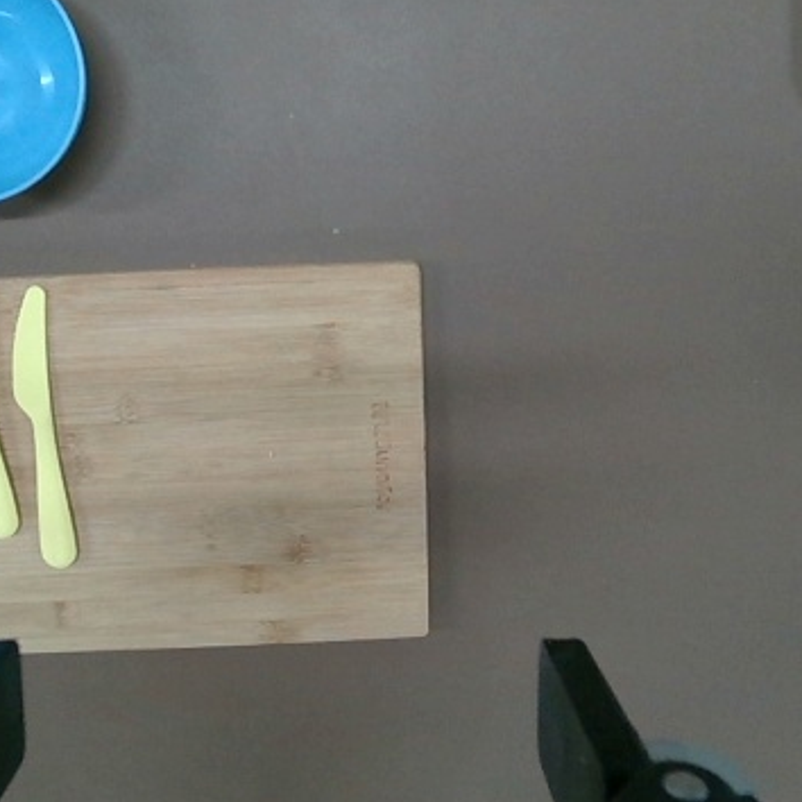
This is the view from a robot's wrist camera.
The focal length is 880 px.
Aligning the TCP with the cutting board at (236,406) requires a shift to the left.
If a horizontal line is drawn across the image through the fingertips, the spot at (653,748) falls below it.
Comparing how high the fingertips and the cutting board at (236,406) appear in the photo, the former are lower.
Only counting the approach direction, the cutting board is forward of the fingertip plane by 36.8 centimetres.
